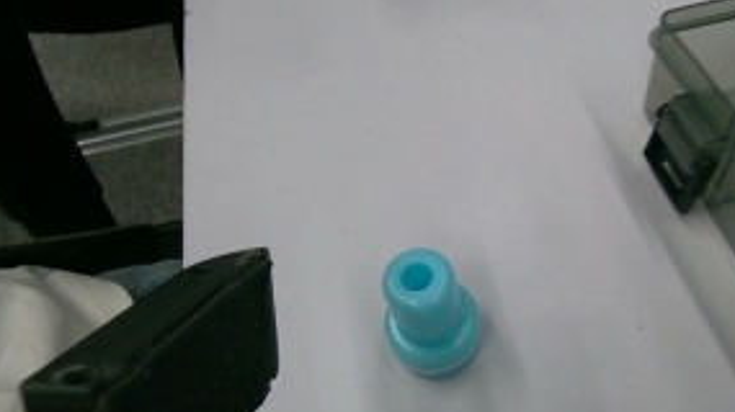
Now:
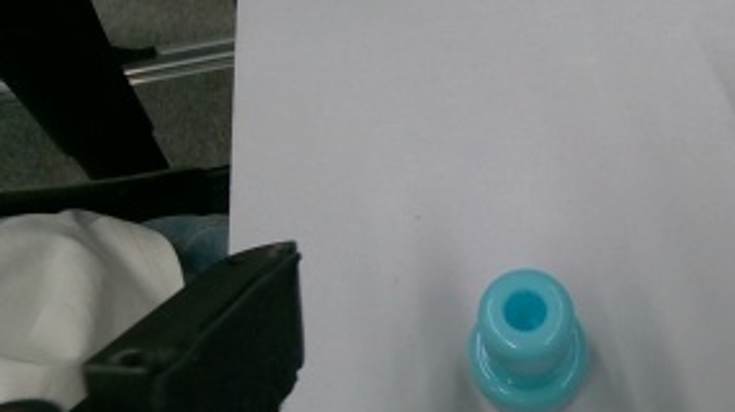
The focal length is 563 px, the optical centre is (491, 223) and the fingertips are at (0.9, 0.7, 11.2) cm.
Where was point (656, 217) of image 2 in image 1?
[536, 216]
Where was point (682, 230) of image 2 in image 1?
[557, 224]
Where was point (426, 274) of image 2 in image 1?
[351, 273]
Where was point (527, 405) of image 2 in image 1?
[430, 361]
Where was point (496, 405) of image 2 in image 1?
[409, 366]
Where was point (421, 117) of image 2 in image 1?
[346, 150]
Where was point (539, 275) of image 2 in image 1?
[429, 252]
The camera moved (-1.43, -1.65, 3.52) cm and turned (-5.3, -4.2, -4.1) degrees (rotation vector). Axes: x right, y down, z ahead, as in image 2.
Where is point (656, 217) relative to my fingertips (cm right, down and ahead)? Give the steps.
Match in image 1: (536, 216)
Lens distortion: small
With the camera's turn undone = (536, 216) rotated by (5.3, 4.2, 4.1) degrees = (580, 168)
Parallax in x = 580 - 656 = -76 px
Pixels from centre = 580 - 491 = 89 px
Depth = (focal length * move right - pixels from centre * move ahead) / parallax = (563 * (-1.43) - 89 * 3.52) / (-76) = (-805.09 - 313.28) / (-76) = -1118.37 / (-76) = 14.7 cm
Right of the camera = (x - centre x) * depth / focal length = (656 - 491) * 14.7 / 563 = 4.3 cm
Down from the camera = (y - centre y) * depth / focal length = (217 - 223) * 14.7 / 563 = -0.2 cm
From the fingertips = (right, down, depth) - fingertips = (4.3, -0.2, 14.7) - (0.9, 0.7, 11.2) = (3.4, -0.9, 3.5) cm
Between the fingers? no
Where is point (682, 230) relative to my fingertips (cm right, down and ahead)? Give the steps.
Match in image 1: (557, 224)
Lens distortion: small
With the camera's turn undone = (557, 224) rotated by (5.3, 4.2, 4.1) degrees = (601, 178)
Parallax in x = 601 - 682 = -81 px
Pixels from centre = 601 - 491 = 110 px
Depth = (focal length * move right - pixels from centre * move ahead) / parallax = (563 * (-1.43) - 110 * 3.52) / (-81) = (-805.09 - 387.2) / (-81) = -1192.29 / (-81) = 14.7 cm
Right of the camera = (x - centre x) * depth / focal length = (682 - 491) * 14.7 / 563 = 5.0 cm
Down from the camera = (y - centre y) * depth / focal length = (230 - 223) * 14.7 / 563 = 0.2 cm
From the fingertips = (right, down, depth) - fingertips = (5.0, 0.2, 14.7) - (0.9, 0.7, 11.2) = (4.1, -0.5, 3.5) cm
Between the fingers? no
